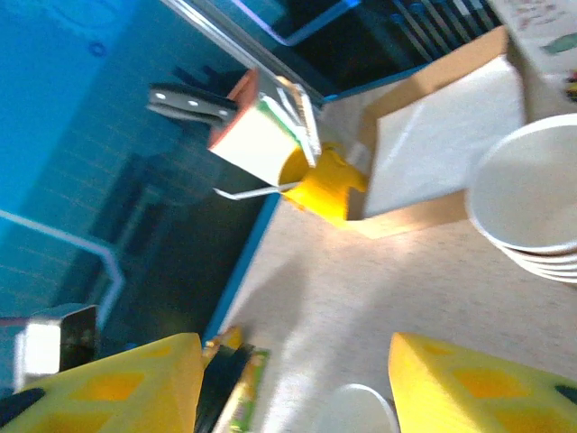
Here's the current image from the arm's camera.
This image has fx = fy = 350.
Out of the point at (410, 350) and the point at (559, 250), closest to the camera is the point at (410, 350).
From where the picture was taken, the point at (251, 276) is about 710 mm away.
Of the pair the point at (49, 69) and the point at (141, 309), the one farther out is the point at (141, 309).
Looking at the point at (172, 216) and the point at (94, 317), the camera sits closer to the point at (94, 317).
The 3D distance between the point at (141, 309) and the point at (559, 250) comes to 698 mm.
